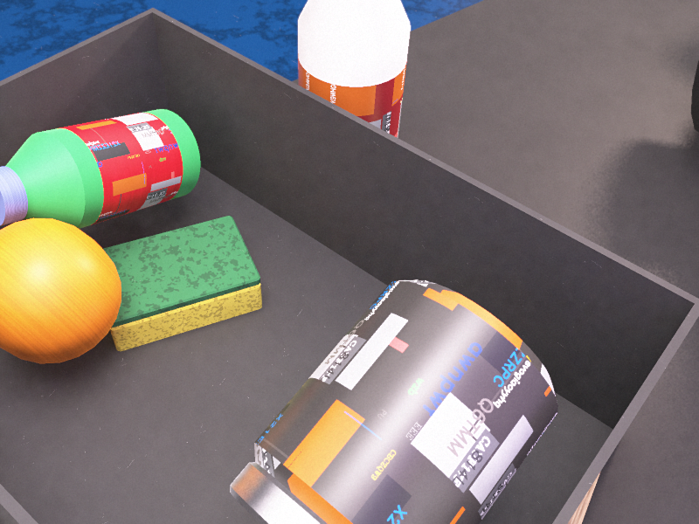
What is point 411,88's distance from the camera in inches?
25.40

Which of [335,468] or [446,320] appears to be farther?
[446,320]

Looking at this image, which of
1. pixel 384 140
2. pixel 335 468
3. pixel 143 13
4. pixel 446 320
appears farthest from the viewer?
pixel 143 13

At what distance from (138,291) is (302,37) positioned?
0.582 feet

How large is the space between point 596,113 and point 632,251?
16.2 centimetres

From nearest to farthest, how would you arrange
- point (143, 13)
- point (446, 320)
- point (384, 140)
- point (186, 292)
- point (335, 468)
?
point (335, 468)
point (446, 320)
point (384, 140)
point (186, 292)
point (143, 13)

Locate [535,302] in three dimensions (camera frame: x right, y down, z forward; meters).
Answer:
(0.102, 0.022, 0.406)

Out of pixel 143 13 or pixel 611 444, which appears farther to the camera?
pixel 143 13

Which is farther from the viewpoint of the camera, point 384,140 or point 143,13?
point 143,13

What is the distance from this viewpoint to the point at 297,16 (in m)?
1.925

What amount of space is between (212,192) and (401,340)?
30.3 cm

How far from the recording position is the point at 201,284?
44.3 centimetres

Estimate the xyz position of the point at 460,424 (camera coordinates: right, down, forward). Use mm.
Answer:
(40, 58, 262)

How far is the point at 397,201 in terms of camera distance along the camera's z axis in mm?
432

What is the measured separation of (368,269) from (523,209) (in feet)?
0.476

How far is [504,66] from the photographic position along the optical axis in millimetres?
674

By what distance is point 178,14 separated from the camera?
1.906m

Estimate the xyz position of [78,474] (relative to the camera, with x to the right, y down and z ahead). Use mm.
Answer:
(-144, 113, 392)

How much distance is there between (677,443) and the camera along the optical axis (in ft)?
1.389

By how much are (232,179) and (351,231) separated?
0.113 m

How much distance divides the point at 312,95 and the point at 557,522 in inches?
10.66

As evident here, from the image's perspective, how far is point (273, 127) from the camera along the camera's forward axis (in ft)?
1.544

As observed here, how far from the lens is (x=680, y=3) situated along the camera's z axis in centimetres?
76.6
